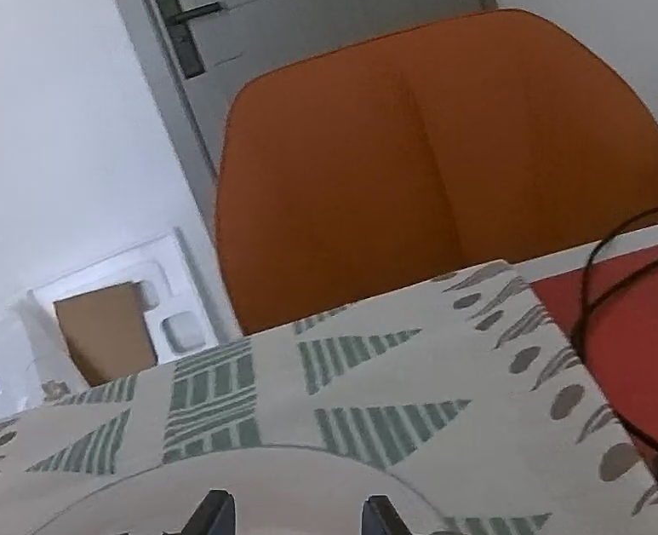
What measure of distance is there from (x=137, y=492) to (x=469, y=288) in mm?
246

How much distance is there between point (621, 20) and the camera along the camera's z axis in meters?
0.993

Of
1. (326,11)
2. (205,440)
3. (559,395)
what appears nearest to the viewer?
(559,395)

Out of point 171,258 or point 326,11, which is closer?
point 326,11

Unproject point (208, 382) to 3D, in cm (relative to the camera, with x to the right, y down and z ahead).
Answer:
(-7.7, 7.2, 39.8)

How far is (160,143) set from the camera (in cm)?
157.4

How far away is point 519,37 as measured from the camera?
0.650 meters

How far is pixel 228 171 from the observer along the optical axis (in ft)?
2.055

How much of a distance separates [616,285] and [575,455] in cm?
16.3

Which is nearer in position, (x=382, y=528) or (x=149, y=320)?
(x=382, y=528)

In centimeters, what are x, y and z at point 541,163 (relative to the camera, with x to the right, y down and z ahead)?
(22.6, -11.5, 65.0)

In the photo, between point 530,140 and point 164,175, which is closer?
point 530,140

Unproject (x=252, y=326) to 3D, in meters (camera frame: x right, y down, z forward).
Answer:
(-0.072, 0.055, 0.598)

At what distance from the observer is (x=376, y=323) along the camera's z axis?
40.1 cm

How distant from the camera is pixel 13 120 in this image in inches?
59.22

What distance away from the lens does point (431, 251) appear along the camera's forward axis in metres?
0.669

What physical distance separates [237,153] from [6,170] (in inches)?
47.30

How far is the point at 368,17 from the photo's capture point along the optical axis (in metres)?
1.510

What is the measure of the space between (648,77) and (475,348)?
893 millimetres

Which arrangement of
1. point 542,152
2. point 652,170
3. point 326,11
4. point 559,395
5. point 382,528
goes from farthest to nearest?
point 326,11 → point 542,152 → point 652,170 → point 559,395 → point 382,528

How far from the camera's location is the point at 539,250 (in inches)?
25.92

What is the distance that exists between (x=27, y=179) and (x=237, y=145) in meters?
1.170

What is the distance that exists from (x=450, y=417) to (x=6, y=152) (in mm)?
1586
